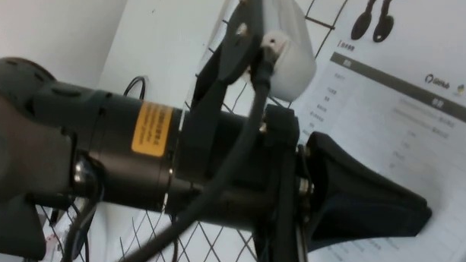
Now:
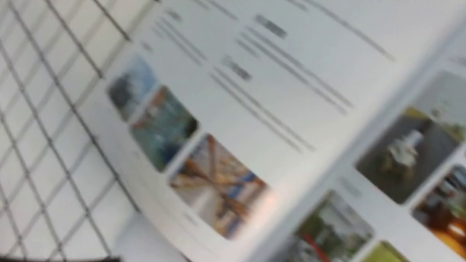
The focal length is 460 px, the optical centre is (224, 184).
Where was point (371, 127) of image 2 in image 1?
out of view
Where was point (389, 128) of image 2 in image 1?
out of view
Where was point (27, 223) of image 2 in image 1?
out of view
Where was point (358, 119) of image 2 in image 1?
out of view
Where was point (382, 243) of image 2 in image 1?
out of view
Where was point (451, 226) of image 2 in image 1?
out of view
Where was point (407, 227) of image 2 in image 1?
out of view
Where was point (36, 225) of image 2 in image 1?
out of view
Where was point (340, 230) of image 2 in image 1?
out of view
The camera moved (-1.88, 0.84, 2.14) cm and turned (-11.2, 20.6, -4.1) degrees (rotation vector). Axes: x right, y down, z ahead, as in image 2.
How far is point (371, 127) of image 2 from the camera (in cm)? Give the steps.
Match in image 1: out of view, so can't triangulate
Estimated depth ≈ 24.1 cm
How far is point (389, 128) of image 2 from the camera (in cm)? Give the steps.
Match in image 1: out of view, so can't triangulate
Estimated depth ≈ 23.0 cm
